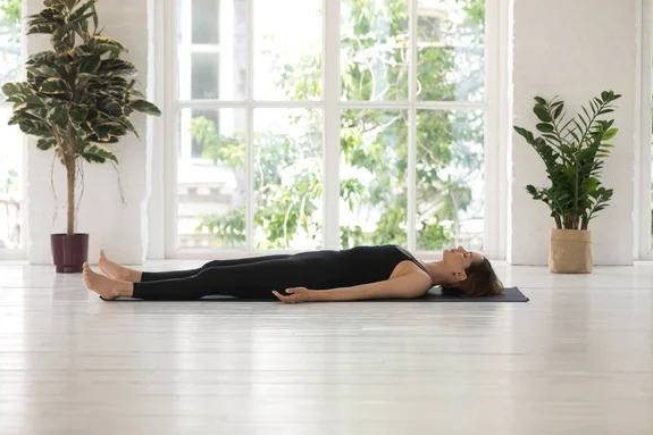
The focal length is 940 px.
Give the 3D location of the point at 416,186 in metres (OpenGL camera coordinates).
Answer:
(0.75, 0.26, -7.86)

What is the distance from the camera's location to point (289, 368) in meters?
3.15

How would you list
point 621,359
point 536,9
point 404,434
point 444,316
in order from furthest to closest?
point 536,9
point 444,316
point 621,359
point 404,434

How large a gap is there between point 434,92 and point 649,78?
179 centimetres

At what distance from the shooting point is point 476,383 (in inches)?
115

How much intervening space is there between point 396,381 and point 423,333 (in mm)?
1015

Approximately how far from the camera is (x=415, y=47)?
25.6 feet

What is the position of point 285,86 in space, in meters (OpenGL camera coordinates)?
(-0.34, 1.09, -7.86)

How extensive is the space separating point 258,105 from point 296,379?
16.7 ft

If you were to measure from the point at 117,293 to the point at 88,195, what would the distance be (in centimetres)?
257

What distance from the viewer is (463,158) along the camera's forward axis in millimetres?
7898

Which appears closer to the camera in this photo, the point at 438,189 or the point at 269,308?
the point at 269,308

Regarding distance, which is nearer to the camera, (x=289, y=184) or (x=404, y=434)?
(x=404, y=434)

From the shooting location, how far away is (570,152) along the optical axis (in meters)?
6.85

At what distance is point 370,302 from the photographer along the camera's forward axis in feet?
16.3

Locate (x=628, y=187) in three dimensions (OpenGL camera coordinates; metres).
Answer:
(2.39, 0.23, -7.40)

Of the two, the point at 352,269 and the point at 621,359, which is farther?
the point at 352,269

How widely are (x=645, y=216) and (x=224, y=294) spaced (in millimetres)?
4399

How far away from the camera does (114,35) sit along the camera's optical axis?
729 cm

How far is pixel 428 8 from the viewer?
7837 mm

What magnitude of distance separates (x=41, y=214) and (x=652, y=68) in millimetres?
5112

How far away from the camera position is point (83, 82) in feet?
21.8

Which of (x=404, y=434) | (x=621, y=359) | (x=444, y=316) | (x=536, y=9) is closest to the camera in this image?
(x=404, y=434)
